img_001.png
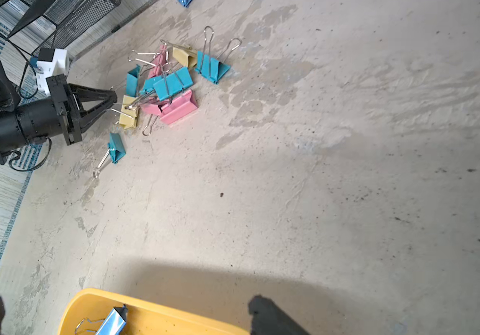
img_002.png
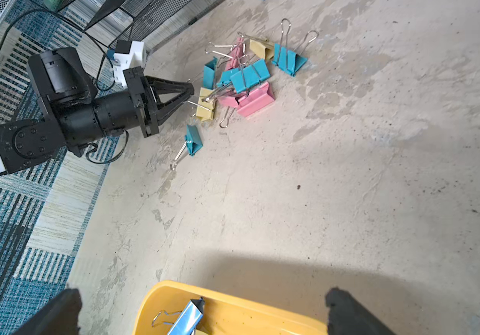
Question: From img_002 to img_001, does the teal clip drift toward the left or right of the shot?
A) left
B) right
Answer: A) left

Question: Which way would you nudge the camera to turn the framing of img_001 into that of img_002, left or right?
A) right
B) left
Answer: B) left

